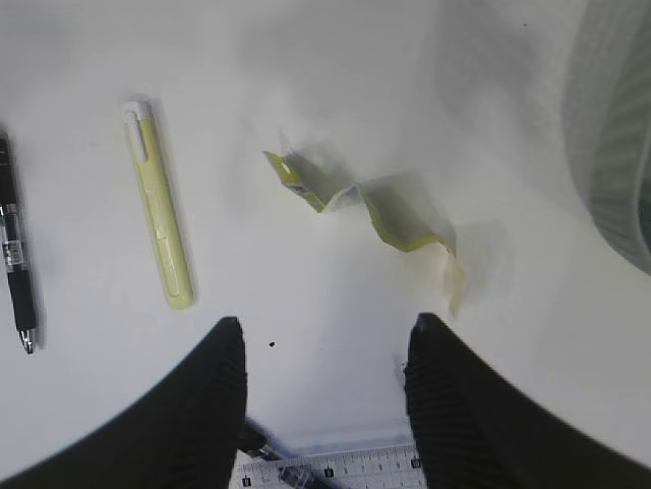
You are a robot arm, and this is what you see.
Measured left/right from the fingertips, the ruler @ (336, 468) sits 0.9cm to the right.
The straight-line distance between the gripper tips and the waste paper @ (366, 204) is 16.6cm.
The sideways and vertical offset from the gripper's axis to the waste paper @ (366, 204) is 2.8cm to the right and 3.2cm down.
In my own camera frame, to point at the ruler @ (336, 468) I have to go down.
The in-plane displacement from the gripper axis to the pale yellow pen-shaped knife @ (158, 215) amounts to 9.8cm to the left and 4.9cm down.
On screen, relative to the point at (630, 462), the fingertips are higher.
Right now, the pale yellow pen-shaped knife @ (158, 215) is 21.6cm from the gripper tips.
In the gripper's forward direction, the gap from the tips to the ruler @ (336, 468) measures 10.5cm.
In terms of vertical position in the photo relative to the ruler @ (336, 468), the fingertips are further up.
